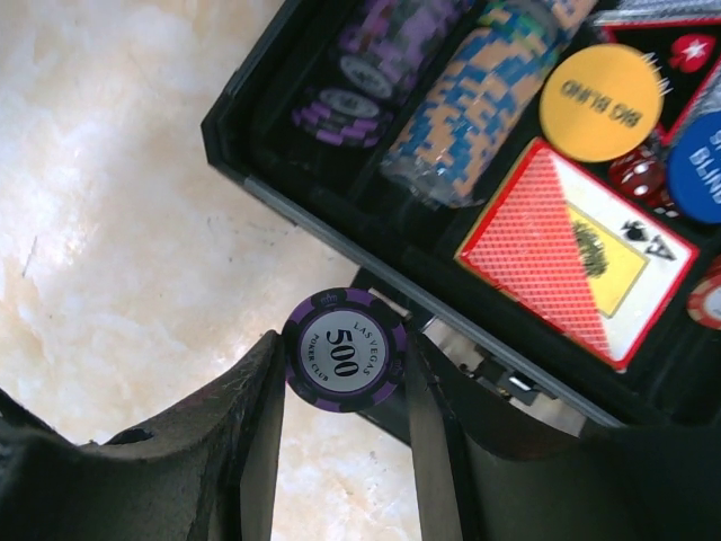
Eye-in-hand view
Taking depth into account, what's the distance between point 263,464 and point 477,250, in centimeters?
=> About 14.3 cm apart.
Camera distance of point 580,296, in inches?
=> The depth is 8.4 in.
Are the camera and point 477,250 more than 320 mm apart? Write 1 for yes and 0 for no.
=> 0
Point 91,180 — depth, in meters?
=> Close to 0.234 m.
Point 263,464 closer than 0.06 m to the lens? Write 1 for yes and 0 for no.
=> 0
